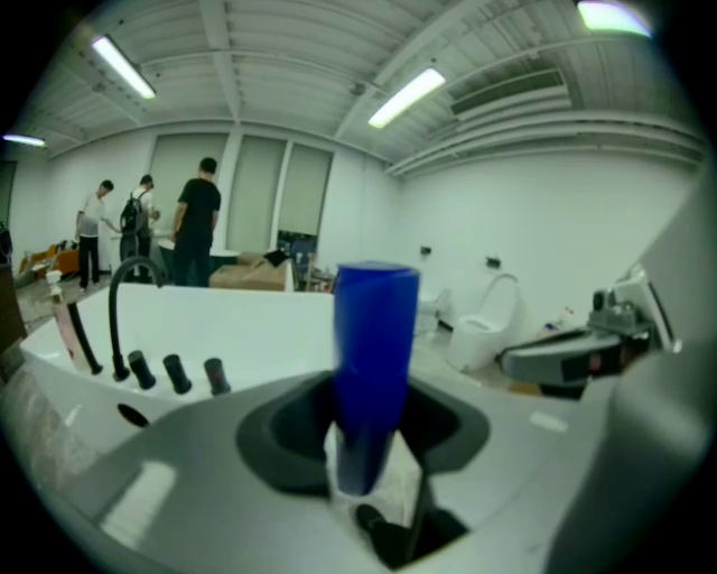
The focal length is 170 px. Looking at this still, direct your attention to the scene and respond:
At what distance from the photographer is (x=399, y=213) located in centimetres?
329.9

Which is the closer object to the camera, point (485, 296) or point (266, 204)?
point (485, 296)

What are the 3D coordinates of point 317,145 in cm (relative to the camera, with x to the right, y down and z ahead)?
(-75.4, -257.1, 247.5)

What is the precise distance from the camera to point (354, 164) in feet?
9.26

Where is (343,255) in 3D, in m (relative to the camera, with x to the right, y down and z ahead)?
(-0.311, -0.627, 3.233)

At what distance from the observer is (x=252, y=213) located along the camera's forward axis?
2.49 m

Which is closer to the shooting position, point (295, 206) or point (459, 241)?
point (459, 241)

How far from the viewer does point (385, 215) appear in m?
3.33

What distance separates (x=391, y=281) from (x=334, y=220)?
3.21 m

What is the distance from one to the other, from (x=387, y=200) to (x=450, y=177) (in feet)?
4.50

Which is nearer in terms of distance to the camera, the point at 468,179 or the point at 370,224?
the point at 468,179

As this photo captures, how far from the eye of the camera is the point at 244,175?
224.4 centimetres

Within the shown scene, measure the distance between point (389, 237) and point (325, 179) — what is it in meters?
1.72

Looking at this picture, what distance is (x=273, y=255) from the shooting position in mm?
1569

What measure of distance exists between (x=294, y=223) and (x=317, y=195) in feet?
2.25

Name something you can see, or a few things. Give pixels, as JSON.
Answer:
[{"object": "bottle", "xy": [376, 358]}]

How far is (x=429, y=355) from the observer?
5.089 ft

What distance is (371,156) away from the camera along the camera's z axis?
2.89 metres
